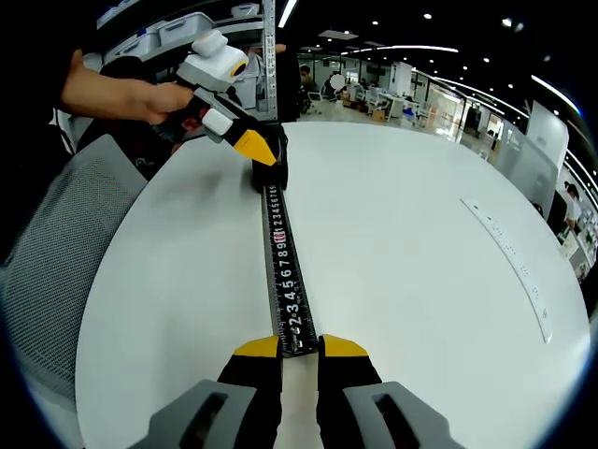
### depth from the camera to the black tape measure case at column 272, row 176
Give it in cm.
Its depth is about 23.4 cm.

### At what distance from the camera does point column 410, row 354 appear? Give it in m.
Point column 410, row 354 sits about 0.116 m away.

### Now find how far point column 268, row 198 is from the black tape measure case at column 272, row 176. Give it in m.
Close to 0.037 m.

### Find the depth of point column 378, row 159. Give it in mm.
It's roughly 341 mm from the lens.

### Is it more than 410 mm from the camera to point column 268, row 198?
no

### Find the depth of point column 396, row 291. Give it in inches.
Maybe 6.1 in.

